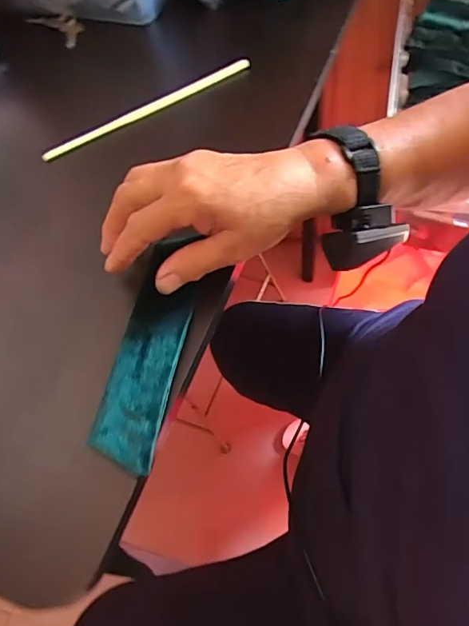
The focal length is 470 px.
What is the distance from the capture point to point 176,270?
321 millimetres

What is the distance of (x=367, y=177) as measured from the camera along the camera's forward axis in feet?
1.053

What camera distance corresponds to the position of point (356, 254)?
33.2cm

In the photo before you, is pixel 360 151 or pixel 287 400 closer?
pixel 360 151

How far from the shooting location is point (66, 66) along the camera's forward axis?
1.943 ft

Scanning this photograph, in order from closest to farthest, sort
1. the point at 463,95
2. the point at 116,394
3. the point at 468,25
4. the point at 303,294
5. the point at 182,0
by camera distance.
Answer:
the point at 116,394
the point at 463,95
the point at 182,0
the point at 468,25
the point at 303,294

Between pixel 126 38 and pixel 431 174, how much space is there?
43.0cm

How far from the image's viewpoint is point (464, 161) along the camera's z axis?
33.9 cm

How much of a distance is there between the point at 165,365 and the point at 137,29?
458mm

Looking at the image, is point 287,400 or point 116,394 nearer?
point 116,394

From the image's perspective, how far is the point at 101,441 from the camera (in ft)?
0.958

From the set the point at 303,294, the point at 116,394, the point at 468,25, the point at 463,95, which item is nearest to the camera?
the point at 116,394

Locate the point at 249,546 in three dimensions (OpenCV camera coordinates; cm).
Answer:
(3.2, 48.3, 95.4)

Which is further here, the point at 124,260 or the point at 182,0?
the point at 182,0

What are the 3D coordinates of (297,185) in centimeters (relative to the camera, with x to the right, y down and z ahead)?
(4.2, -8.4, 31.0)

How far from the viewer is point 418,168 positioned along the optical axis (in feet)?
1.094

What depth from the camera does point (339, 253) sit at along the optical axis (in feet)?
1.089

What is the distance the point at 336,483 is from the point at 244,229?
0.185 metres

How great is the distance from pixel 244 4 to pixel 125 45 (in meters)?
0.153

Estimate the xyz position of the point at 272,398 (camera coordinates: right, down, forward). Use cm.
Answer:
(5.6, 12.4, 66.8)

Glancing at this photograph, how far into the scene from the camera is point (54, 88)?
603mm

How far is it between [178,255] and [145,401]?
9.9 centimetres

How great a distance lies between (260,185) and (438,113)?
0.154m
